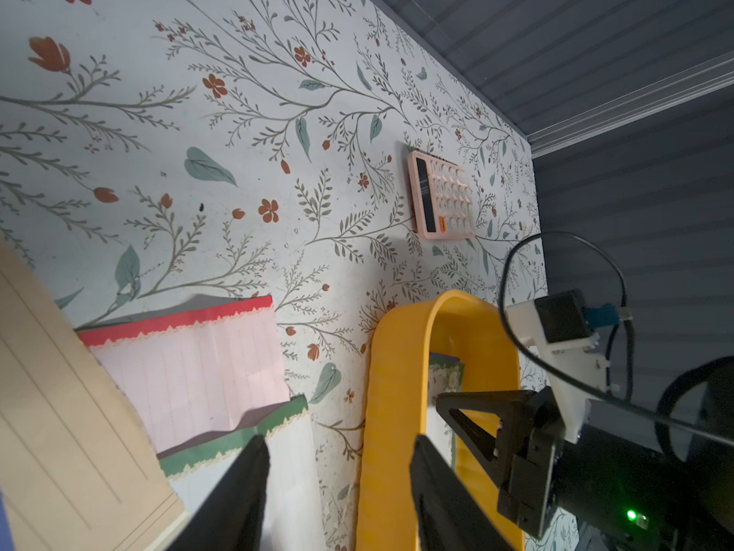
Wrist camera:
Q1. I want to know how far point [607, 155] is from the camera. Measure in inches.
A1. 25.9 in.

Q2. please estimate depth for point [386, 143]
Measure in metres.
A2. 0.316 m.

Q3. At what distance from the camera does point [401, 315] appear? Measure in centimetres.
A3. 25.1 cm.

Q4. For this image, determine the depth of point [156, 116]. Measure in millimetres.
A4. 163 mm.

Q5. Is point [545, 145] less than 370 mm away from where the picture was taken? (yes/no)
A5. No.

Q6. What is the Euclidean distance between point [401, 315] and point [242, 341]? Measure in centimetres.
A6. 12.3 cm.

